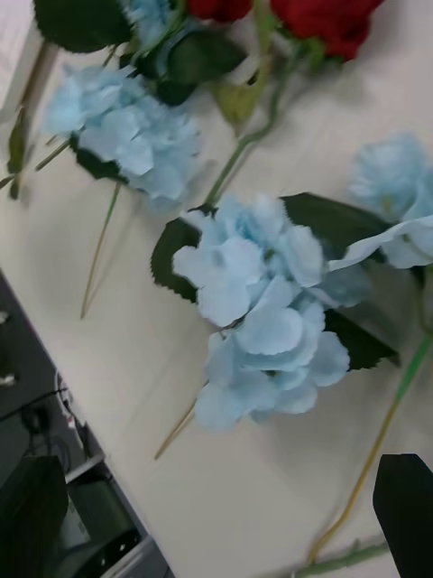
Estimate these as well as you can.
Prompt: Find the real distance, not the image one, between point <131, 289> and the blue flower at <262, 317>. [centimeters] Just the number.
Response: 24.1

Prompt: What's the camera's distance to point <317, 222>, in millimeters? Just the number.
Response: 209

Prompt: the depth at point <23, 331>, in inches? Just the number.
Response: 81.4

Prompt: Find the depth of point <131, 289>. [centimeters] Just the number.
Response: 40.7

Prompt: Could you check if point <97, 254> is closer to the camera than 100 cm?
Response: yes

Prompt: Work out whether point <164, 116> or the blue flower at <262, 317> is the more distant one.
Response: point <164, 116>

